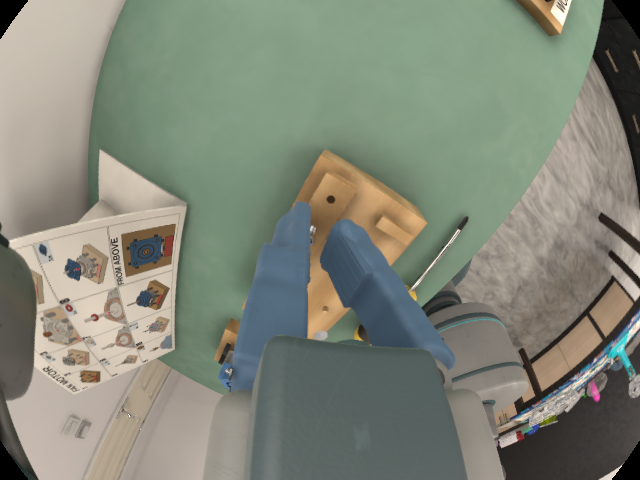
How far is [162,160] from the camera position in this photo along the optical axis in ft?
0.674

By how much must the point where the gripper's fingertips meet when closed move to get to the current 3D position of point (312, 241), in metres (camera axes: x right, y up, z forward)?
(0.005, -0.011, 0.005)

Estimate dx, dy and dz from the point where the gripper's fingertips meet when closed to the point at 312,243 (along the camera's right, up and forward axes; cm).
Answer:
(0.5, -1.2, 0.6)

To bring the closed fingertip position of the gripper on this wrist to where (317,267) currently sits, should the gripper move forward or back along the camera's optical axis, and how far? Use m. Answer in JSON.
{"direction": "forward", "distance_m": 0.055}

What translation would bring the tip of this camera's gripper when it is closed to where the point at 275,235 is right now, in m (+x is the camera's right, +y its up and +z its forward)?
(-0.014, -0.007, -0.030)

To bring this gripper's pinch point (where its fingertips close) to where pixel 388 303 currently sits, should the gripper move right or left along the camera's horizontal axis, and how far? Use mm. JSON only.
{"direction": "right", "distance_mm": 41}

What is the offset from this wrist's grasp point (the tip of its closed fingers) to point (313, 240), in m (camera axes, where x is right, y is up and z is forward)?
(0.005, -0.010, 0.004)

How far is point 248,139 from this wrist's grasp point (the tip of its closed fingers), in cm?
10.7

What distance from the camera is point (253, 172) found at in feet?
0.669

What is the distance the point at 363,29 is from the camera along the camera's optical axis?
5.00 inches

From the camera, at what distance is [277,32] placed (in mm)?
135

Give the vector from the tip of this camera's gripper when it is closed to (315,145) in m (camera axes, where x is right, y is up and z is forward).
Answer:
(0.006, 0.072, 0.035)

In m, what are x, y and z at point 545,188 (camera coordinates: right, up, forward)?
(1.251, 0.286, 0.794)

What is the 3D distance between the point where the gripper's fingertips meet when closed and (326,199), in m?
0.025

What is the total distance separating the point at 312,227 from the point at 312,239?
1.7 cm

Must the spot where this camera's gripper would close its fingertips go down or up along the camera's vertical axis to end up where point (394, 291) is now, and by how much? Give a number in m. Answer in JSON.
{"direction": "down", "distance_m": 0.033}

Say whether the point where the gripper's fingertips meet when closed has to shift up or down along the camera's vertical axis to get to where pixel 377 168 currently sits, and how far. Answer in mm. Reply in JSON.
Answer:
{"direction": "up", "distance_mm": 53}

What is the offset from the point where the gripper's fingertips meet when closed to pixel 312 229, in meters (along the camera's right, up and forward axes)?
(0.004, -0.002, 0.016)
